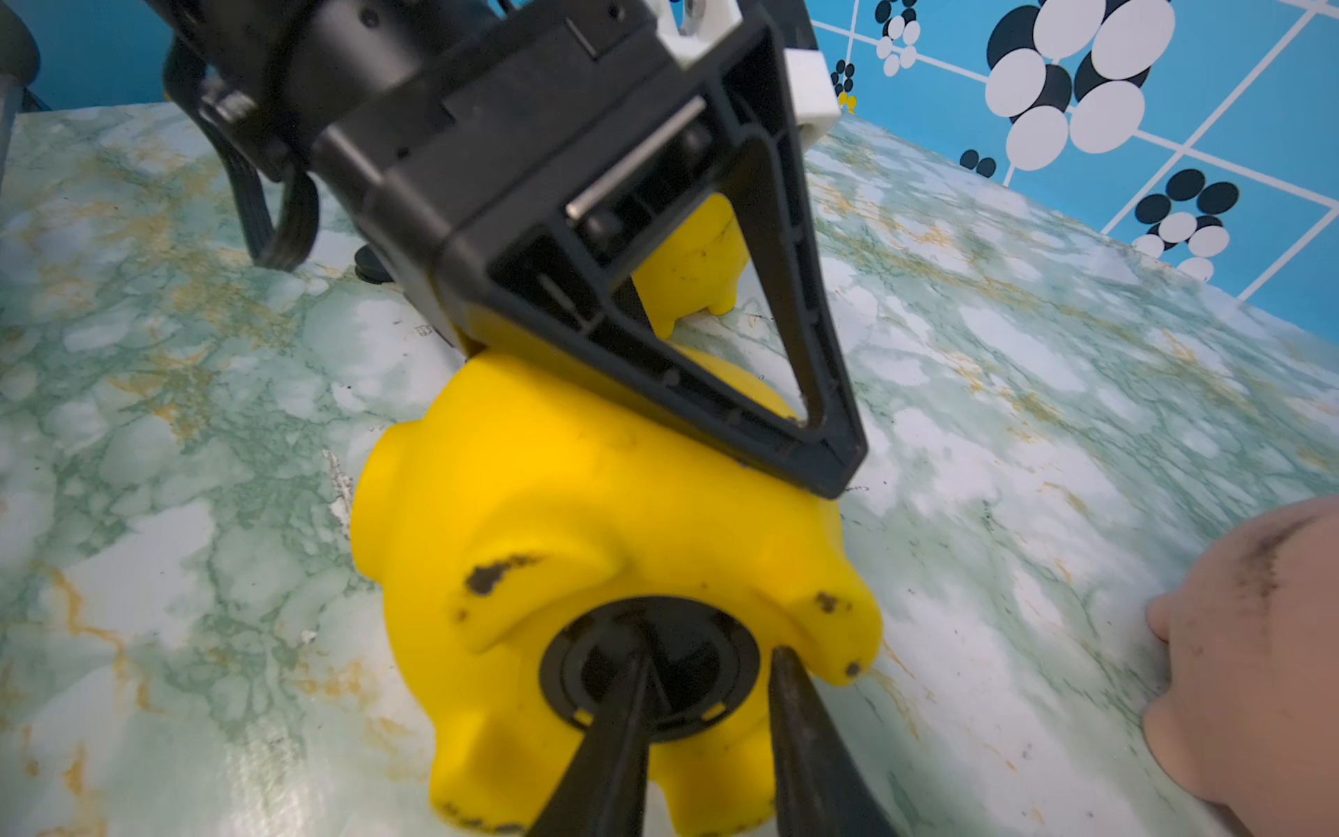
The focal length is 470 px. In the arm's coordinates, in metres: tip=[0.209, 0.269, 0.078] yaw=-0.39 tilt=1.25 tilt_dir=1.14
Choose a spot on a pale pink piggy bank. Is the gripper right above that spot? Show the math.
Pale pink piggy bank: pixel (1243, 725)
Going straight down, the gripper lands at: (698, 676)
Gap right in the image ~ 0.148 m
Gap up in the image ~ 0.003 m
Image right, in the arm's axes = (cos(yaw), sin(yaw)) = (cos(-0.39), sin(-0.39)) = (0.925, -0.380)
Image up, in the arm's axes = (-sin(yaw), cos(yaw)) = (0.380, 0.925)
Move = gap right * image right + gap up * image up = 0.148 * (0.925, -0.380) + 0.003 * (0.380, 0.925) = (0.138, -0.053) m
New position = tip + move = (0.209, 0.269) + (0.138, -0.053) = (0.347, 0.216) m
Distance to move = sqrt(0.138**2 + (-0.053)**2) = 0.148 m
Lined up (within 0.02 m)? 0.148 >= 0.02, so no
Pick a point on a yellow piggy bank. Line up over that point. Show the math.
Yellow piggy bank: pixel (537, 510)
Going straight down, the gripper lands at: (698, 676)
Gap right in the image ~ -0.031 m
Gap up in the image ~ 0.009 m
Image right, in the arm's axes = (cos(yaw), sin(yaw)) = (cos(-0.39), sin(-0.39)) = (0.925, -0.380)
Image up, in the arm's axes = (-sin(yaw), cos(yaw)) = (0.380, 0.925)
Move = gap right * image right + gap up * image up = -0.031 * (0.925, -0.380) + 0.009 * (0.380, 0.925) = (-0.025, 0.020) m
New position = tip + move = (0.209, 0.269) + (-0.025, 0.020) = (0.184, 0.289) m
Distance to move = sqrt((-0.025)**2 + 0.020**2) = 0.032 m
Lined up to begin with (within 0.02 m)? 0.032 >= 0.02, so no
